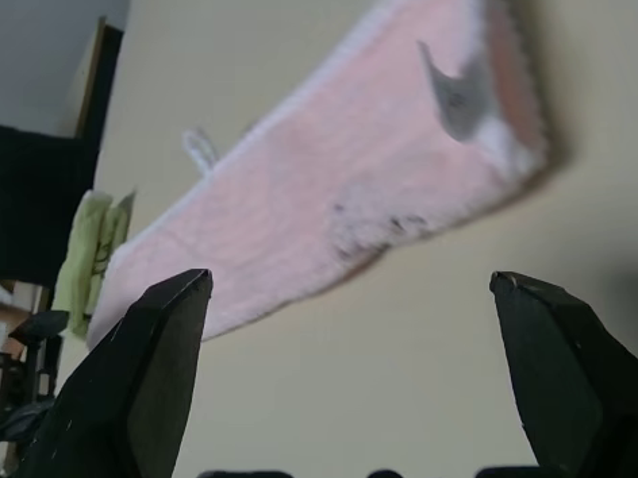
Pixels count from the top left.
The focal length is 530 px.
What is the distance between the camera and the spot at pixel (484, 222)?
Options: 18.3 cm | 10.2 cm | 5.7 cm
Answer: 18.3 cm
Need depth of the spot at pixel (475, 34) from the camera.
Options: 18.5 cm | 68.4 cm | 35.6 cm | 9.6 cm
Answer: 18.5 cm
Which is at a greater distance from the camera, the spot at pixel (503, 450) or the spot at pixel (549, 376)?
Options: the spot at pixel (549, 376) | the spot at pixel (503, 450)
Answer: the spot at pixel (503, 450)
